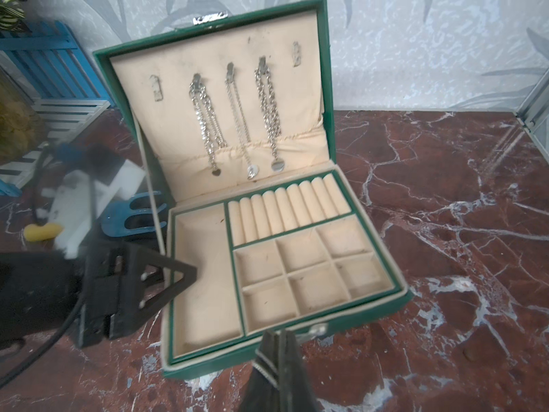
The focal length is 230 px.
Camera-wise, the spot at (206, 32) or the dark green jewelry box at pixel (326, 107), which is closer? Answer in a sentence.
That's the spot at (206, 32).

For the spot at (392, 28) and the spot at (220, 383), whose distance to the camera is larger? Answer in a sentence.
The spot at (392, 28), it's more distant.

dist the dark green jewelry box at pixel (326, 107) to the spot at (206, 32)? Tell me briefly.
roughly 15.2 cm

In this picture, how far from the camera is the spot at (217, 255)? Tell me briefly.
Close to 26.9 cm.

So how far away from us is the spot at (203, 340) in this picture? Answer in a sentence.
Its depth is about 21.6 cm.

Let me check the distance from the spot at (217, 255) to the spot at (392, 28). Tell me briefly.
Estimated: 46.0 cm.

